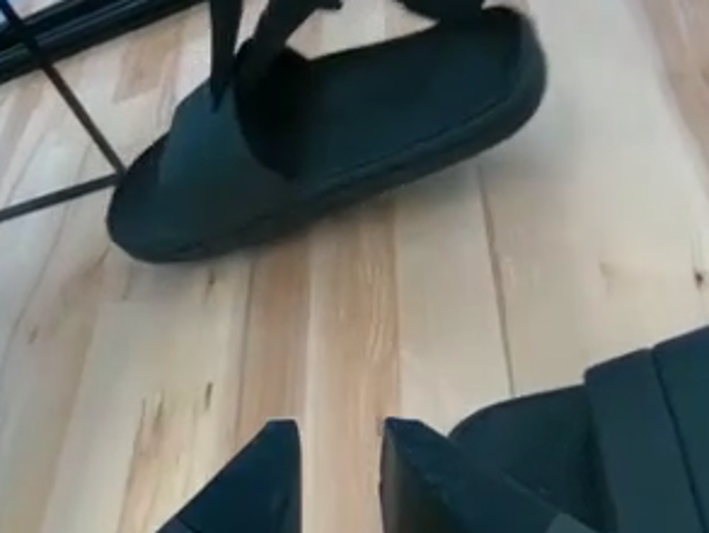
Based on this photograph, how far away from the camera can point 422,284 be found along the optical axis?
36.8 cm

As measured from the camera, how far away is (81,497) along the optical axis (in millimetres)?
351

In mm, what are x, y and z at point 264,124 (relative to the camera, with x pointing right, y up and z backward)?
(-45, 69, -386)

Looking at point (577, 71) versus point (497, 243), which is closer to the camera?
point (497, 243)

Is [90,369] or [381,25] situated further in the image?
[381,25]

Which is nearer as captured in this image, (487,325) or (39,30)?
(487,325)

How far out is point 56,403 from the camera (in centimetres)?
40.0

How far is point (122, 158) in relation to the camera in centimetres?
54.3

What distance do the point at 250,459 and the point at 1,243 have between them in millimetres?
503

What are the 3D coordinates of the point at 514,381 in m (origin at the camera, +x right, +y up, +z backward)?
(0.063, -0.046, -0.317)

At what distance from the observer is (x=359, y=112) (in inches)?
14.73

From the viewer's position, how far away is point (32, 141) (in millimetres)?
613

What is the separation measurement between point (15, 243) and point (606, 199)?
0.379 meters

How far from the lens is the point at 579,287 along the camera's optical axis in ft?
1.110

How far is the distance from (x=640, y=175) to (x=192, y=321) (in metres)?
0.226

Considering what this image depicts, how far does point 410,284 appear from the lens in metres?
0.371

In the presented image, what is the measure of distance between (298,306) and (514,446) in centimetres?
15.0
